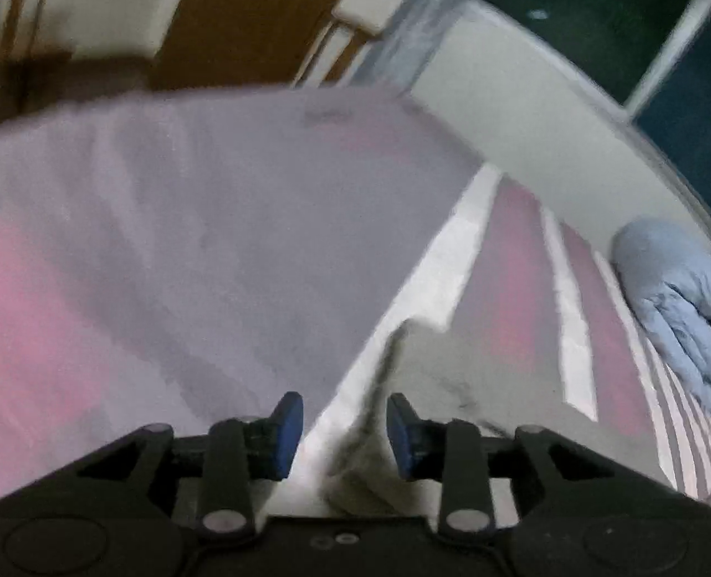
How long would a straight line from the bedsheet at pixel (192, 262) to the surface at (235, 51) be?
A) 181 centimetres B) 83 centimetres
A

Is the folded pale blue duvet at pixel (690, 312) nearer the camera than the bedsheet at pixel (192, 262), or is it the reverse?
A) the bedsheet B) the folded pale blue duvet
A

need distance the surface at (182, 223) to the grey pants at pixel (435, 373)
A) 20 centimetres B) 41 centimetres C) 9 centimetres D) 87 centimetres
A

